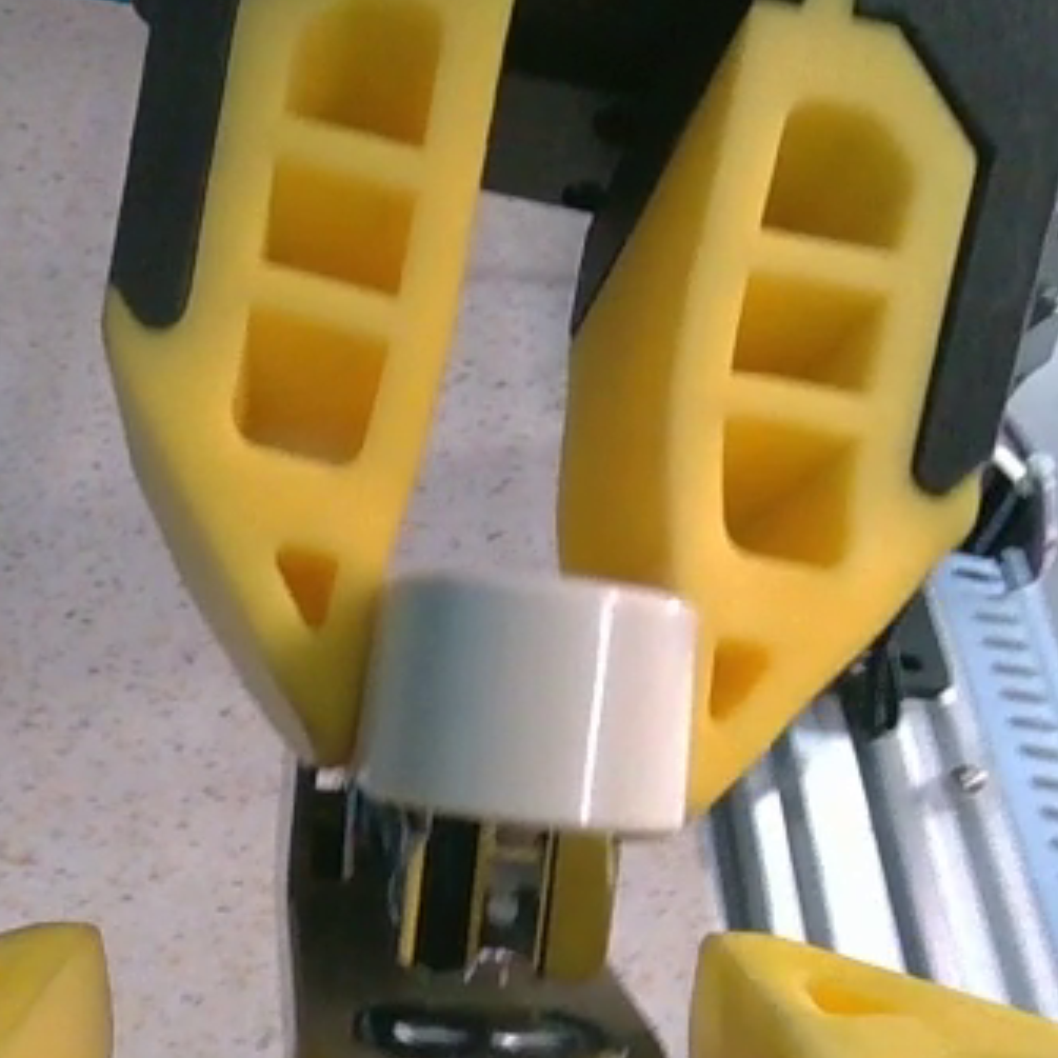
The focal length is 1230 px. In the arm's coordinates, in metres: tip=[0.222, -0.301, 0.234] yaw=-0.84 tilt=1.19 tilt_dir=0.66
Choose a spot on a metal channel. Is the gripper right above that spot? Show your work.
Metal channel: pixel (945, 851)
Going straight down, the gripper lands at: (398, 999)
Gap right in the picture ≈ 0.213 m
Gap up in the picture ≈ 0.145 m
Picture right, in the arm's axes = (cos(yaw), sin(yaw)) = (cos(-0.84), sin(-0.84)) = (0.667, -0.745)
Picture up, in the arm's axes = (-sin(yaw), cos(yaw)) = (0.745, 0.667)
Move = gap right × picture right + gap up × picture up = 0.213 × (0.667, -0.745) + 0.145 × (0.745, 0.667) = (0.250, -0.062) m
Goal = tip + move = (0.222, -0.301) + (0.250, -0.062) = (0.472, -0.363) m
Distance to move = √(0.250² + (-0.062)²) = 0.258 m
Lined up (within 0.02 m)? 0.258 ≥ 0.02, so no
